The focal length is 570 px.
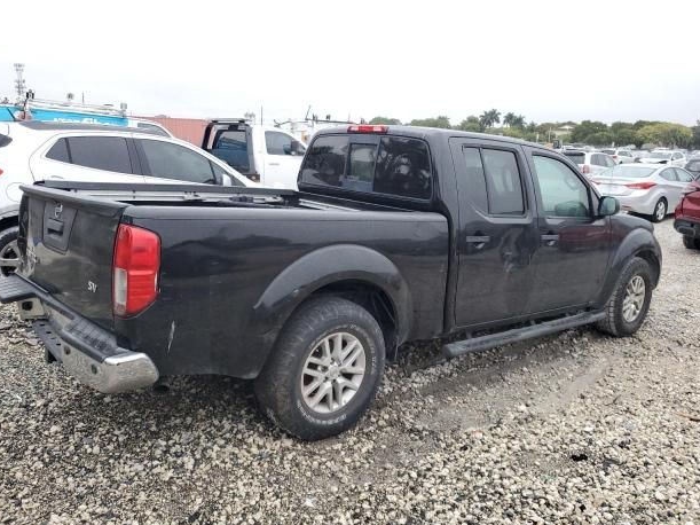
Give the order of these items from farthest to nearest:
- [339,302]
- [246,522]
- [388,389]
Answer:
[388,389]
[339,302]
[246,522]

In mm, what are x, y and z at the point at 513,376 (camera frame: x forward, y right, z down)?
(4393, 1273, 885)

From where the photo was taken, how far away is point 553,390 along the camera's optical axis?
13.8 feet

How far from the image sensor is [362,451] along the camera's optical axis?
3224 mm

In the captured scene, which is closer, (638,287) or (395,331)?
(395,331)

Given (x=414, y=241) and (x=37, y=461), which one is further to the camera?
(x=414, y=241)

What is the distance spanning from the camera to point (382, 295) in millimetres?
3478

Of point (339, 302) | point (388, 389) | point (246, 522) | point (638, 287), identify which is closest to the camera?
point (246, 522)

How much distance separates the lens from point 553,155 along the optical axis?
15.1 feet

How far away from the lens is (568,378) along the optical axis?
14.5 feet

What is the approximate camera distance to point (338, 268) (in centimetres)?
309

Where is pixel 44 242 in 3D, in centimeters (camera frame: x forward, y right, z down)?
(328, -176, -12)

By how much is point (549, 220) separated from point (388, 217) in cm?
159

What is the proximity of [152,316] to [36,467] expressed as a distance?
3.59 feet

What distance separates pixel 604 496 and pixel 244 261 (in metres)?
2.19

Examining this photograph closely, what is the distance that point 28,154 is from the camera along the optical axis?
5.63 meters

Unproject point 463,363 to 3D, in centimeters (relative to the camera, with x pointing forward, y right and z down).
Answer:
(456, 91, 82)

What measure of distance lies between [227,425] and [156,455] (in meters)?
0.45

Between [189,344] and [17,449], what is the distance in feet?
3.97

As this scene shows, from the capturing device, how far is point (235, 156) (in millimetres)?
10869

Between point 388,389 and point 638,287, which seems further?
point 638,287

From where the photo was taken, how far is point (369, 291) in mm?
3453

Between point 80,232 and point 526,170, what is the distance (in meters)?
3.08
